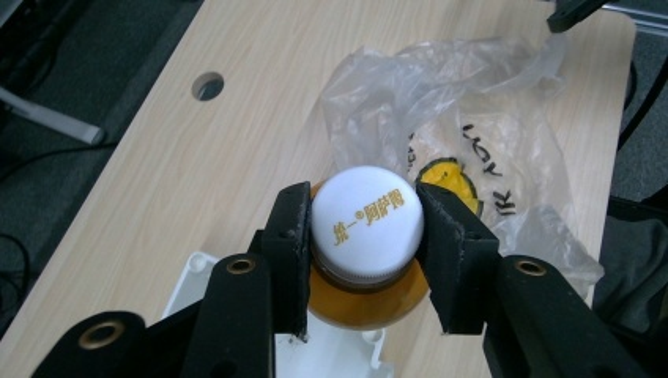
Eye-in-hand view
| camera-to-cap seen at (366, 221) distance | 4 inches |
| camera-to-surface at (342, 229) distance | 4 inches |
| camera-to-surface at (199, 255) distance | 13 inches |
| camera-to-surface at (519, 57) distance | 16 inches |
